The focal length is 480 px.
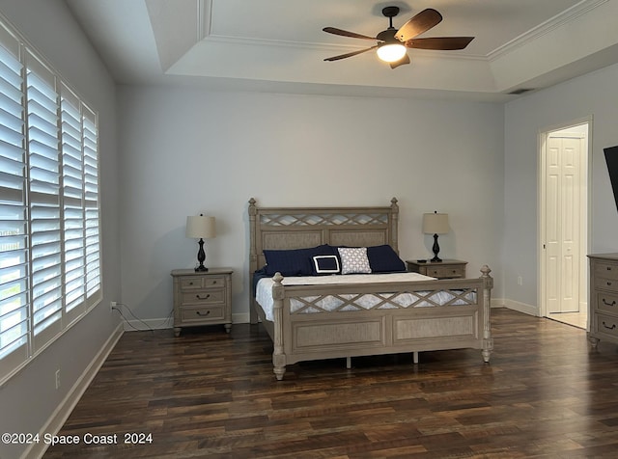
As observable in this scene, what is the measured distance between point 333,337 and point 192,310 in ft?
7.01

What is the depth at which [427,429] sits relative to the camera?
3.06 metres

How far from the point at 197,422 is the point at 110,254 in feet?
8.90

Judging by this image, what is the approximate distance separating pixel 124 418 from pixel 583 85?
5802 mm

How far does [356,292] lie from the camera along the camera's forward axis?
4.19 metres

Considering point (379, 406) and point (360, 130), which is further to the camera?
point (360, 130)

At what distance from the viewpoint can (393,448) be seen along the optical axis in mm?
2812

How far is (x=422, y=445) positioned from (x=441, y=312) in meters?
1.67

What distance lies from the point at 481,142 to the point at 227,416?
534 centimetres

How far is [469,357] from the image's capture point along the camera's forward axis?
4.59 metres

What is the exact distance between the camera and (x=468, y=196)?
6867mm

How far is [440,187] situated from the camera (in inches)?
266

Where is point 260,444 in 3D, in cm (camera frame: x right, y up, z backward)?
(-29, -129, -288)

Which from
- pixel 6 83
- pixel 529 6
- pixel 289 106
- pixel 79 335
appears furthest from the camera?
pixel 289 106

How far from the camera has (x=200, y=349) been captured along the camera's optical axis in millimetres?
4969

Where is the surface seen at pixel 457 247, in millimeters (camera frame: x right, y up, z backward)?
(2112, -255, -6848)

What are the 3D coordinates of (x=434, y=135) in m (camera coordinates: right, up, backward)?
(1.75, 1.32, -6.71)

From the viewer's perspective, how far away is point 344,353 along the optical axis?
4.14 metres

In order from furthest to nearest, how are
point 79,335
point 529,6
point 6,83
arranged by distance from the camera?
1. point 529,6
2. point 79,335
3. point 6,83

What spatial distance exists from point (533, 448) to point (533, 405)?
2.27 ft

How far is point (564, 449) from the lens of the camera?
9.17 feet

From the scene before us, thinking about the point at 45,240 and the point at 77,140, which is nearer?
the point at 45,240

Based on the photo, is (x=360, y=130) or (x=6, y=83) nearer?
(x=6, y=83)
